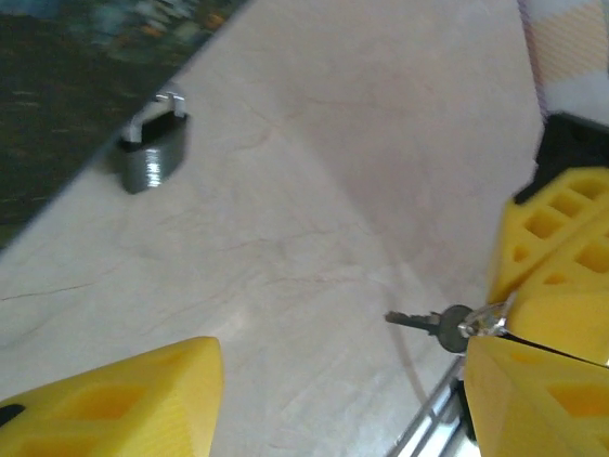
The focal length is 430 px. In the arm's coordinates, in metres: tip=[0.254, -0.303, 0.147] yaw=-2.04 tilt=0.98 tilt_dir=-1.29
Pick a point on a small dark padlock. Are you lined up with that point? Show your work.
Small dark padlock: pixel (152, 151)
Going straight down, the gripper lands at: (121, 313)
Offset right in the picture ≈ -0.003 m
Offset up in the picture ≈ 0.064 m
Picture right, in the arm's axes = (cos(yaw), sin(yaw)) = (cos(-2.04), sin(-2.04)) = (-0.452, -0.892)
Picture up, in the arm's axes = (-sin(yaw), cos(yaw)) = (0.892, -0.452)
Move = offset right × picture right + offset up × picture up = -0.003 × (-0.452, -0.892) + 0.064 × (0.892, -0.452) = (0.058, -0.026) m
New position = tip + move = (0.254, -0.303) + (0.058, -0.026) = (0.312, -0.329) m
Length of the move = √(0.058² + (-0.026)²) = 0.064 m
Lined up (within 0.02 m)? 0.064 ≥ 0.02, so no
